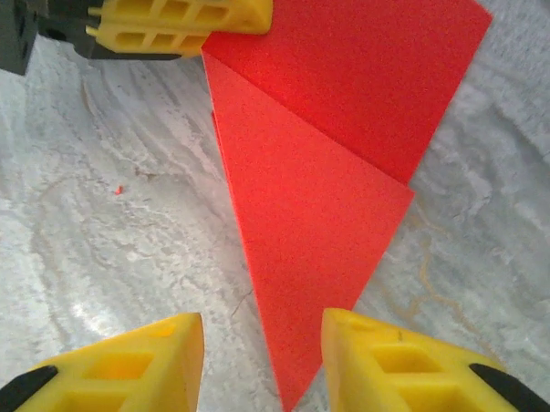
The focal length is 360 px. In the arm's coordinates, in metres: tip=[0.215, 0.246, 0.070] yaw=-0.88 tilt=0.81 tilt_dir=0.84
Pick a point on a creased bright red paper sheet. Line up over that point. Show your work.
Creased bright red paper sheet: pixel (319, 213)
Spot straight below the gripper: (279, 327)
Gap right in the image ≈ 0.017 m
Gap up in the image ≈ 0.039 m
Image right, in the arm's axes = (cos(yaw), sin(yaw)) = (cos(-0.88), sin(-0.88)) = (0.637, -0.771)
Image up, in the arm's axes = (-sin(yaw), cos(yaw)) = (0.771, 0.637)
Move = gap right × image right + gap up × image up = 0.017 × (0.637, -0.771) + 0.039 × (0.771, 0.637) = (0.041, 0.012) m
Target = tip + move = (0.215, 0.246) + (0.041, 0.012) = (0.256, 0.258) m
Distance to move = √(0.041² + 0.012²) = 0.043 m
Already lined up (within 0.02 m)? 0.043 ≥ 0.02, so no
